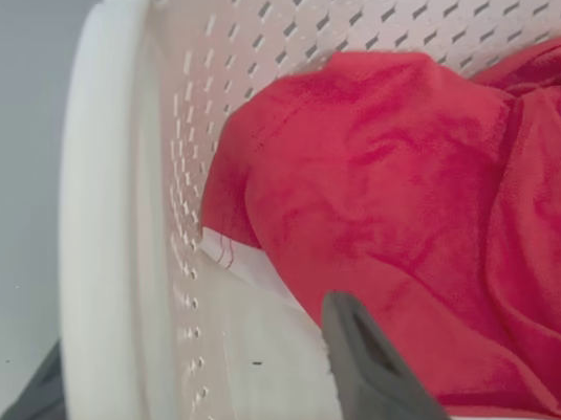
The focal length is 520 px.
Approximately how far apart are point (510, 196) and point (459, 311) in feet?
0.159

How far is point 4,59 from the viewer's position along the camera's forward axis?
258mm

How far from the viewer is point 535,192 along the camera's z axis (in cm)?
20.4

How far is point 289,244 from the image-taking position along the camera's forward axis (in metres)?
0.210

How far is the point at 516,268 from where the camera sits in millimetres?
206

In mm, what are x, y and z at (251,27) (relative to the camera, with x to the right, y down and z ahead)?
(-10, -57, 163)

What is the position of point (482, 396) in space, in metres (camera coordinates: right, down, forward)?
(0.075, 0.070, 0.198)

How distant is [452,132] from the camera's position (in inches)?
8.57

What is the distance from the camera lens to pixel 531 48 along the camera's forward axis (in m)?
0.212

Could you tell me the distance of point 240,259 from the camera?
223mm

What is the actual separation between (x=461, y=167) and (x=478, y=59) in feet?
0.142

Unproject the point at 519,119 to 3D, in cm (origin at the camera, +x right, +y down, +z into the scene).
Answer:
(9.2, -3.5, 21.2)

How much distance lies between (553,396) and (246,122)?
15.1 centimetres

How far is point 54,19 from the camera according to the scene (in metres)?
0.262

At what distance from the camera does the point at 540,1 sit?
0.629ft

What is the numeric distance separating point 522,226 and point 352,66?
0.288 ft
